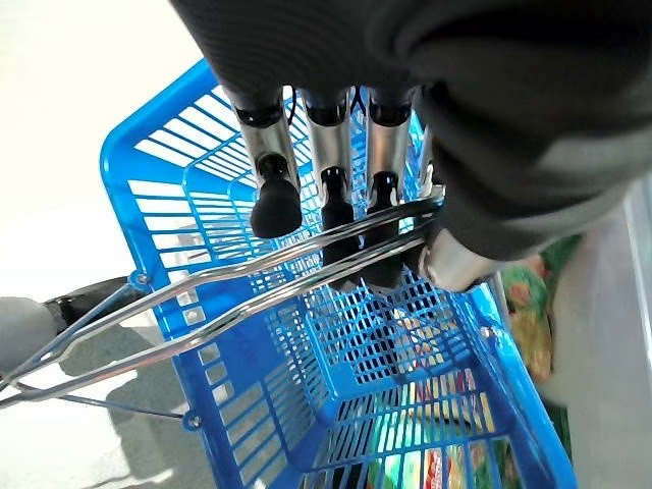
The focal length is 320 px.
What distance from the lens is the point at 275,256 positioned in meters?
0.137

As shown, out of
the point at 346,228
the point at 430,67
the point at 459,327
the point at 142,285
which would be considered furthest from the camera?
the point at 459,327

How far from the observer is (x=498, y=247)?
77 mm

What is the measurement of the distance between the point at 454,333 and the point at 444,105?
0.409m

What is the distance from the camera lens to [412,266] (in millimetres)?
117

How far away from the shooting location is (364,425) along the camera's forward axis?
1.365ft

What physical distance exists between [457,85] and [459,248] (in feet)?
0.143

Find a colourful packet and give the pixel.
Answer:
(438, 471)

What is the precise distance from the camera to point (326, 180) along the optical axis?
141 mm

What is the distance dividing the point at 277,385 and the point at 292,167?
1.078 feet

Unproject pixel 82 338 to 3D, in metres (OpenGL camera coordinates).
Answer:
(-0.184, -0.056, -0.235)

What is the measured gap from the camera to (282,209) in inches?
4.59

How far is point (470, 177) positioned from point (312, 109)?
0.241 ft

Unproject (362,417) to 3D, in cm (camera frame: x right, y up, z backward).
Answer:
(3.9, -21.0, -43.4)

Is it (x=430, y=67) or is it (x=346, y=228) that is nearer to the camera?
(x=430, y=67)

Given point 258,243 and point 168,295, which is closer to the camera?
point 168,295

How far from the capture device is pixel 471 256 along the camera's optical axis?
0.086 metres

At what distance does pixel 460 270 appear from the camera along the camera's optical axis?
94 millimetres
